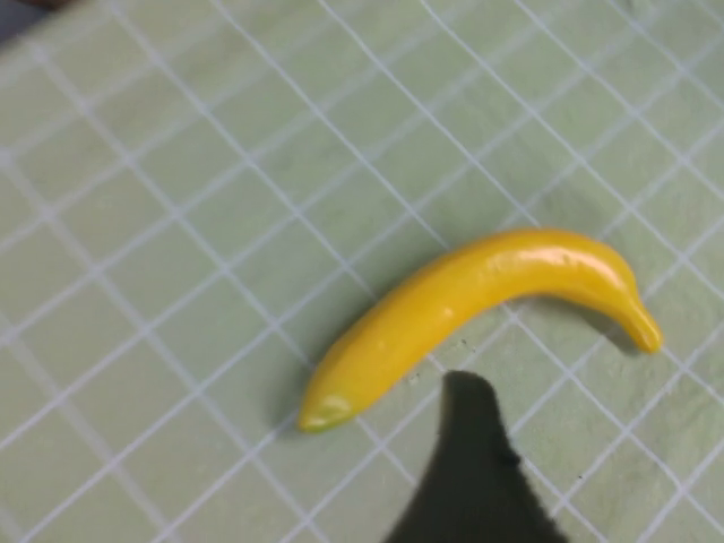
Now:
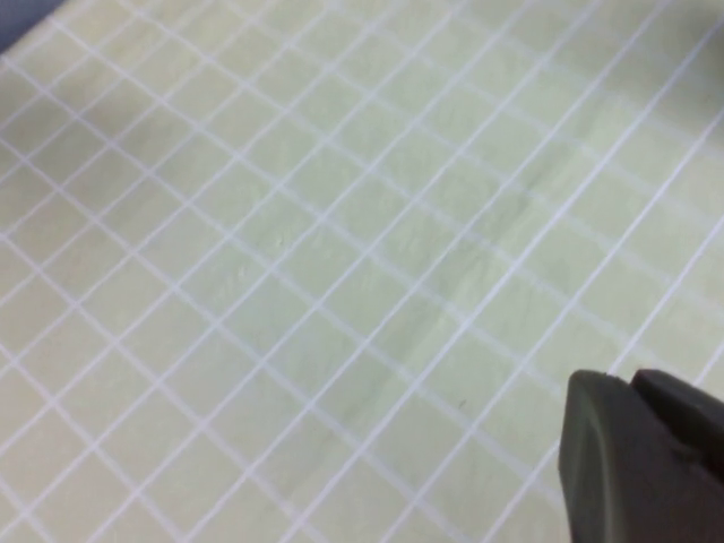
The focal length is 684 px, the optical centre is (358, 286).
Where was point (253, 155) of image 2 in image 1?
[430, 213]
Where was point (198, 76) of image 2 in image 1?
[359, 82]
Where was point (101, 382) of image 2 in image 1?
[234, 506]
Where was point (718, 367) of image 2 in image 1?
out of view
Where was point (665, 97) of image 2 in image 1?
out of view
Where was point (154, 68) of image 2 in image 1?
[301, 58]
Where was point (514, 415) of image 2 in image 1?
out of view
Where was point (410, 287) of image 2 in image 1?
[618, 431]
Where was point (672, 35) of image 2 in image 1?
out of view
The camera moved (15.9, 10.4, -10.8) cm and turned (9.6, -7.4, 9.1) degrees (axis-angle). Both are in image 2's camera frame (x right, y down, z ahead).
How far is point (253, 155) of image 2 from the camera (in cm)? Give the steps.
Same point in image 1: (430, 213)
Lens distortion: small
Without the rotation = (430, 213) rotated by (-9.6, 7.4, -9.1) degrees = (517, 310)
Disparity in x = 517 − 253 = 264 px
Pixels from centre = 517 − 358 = 159 px
Depth = (focal length × move right − pixels from centre × move ahead) ÷ disparity = (684 × 15.9 − 159 × (-10.8)) ÷ 264 = (10875.6 − (-1717.2)) ÷ 264 = 12592.8 ÷ 264 = 47.7 cm
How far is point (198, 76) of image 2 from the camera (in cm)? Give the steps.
Same point in image 1: (359, 82)
Lens distortion: small
Without the rotation = (359, 82) rotated by (-9.6, 7.4, -9.1) degrees = (424, 196)
Disparity in x = 424 − 198 = 226 px
Pixels from centre = 424 − 358 = 66 px
Depth = (focal length × move right − pixels from centre × move ahead) ÷ disparity = (684 × 15.9 − 66 × (-10.8)) ÷ 226 = (10875.6 − (-712.8)) ÷ 226 = 11588.4 ÷ 226 = 51.3 cm
